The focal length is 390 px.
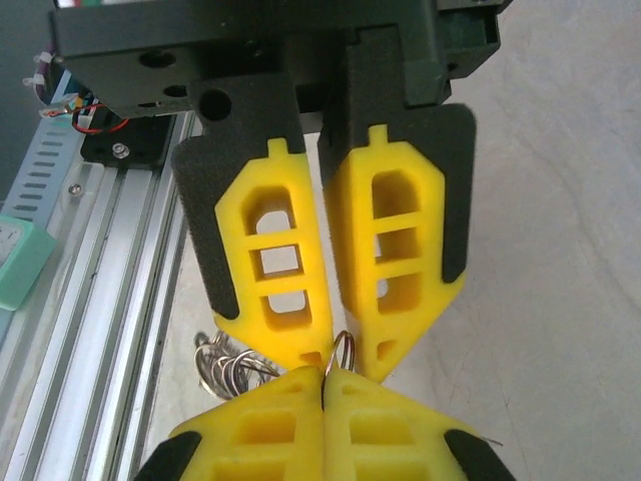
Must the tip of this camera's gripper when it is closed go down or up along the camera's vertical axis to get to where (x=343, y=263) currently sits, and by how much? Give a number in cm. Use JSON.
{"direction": "up", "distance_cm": 2.9}

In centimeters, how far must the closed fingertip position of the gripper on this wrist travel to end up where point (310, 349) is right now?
1.0

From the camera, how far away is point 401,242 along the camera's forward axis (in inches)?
3.77

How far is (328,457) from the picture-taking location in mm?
58

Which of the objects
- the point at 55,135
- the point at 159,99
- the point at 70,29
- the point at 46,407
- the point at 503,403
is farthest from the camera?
the point at 55,135

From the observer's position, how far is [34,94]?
36.8 cm

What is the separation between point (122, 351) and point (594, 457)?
346 millimetres

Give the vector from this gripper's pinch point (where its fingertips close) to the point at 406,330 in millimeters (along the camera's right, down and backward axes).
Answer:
(21, -13, -4)

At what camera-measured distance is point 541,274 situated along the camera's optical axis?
1.102 feet

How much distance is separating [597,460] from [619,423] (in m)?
0.035

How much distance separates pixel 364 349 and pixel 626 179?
0.425 metres

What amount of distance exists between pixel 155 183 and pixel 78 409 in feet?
0.600

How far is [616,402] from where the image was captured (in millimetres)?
295

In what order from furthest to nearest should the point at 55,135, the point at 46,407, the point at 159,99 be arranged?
the point at 55,135, the point at 46,407, the point at 159,99

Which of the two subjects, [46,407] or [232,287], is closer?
[232,287]

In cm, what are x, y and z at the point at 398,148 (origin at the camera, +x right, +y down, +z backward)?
(1.7, -1.9, -8.2)

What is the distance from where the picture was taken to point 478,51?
10.0cm

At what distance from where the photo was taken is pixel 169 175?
1.129 ft

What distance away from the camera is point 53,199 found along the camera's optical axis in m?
0.324

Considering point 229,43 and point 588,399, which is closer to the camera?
point 229,43

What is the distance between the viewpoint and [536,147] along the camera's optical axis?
395mm

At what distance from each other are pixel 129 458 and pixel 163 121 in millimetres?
270

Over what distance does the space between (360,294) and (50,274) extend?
0.972 ft

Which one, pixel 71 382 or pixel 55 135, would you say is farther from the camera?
pixel 55 135

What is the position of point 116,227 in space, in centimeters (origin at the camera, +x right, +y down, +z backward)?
(-16.3, -1.1, -32.0)

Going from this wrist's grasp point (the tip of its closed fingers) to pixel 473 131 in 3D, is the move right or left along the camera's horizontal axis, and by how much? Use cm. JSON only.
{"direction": "right", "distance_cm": 3.2}

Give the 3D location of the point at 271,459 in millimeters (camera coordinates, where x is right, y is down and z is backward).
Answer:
(-6, 32, -58)
